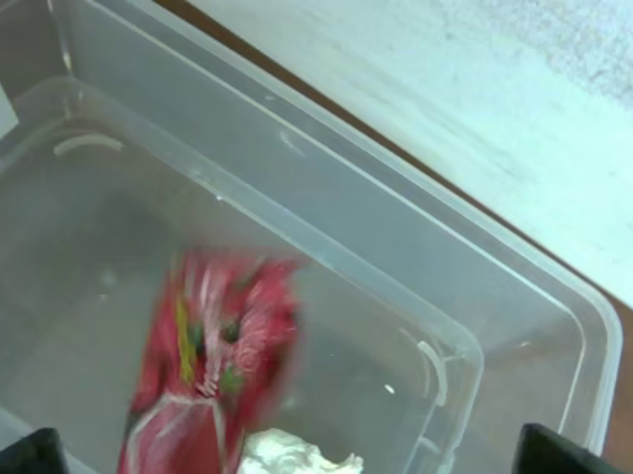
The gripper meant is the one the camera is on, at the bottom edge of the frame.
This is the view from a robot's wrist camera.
1. distance gripper fingertips→the red wrapper at (226, 329)?
(1) 170 millimeters (2) 1764 millimeters (3) 371 millimeters (4) 809 millimeters
1
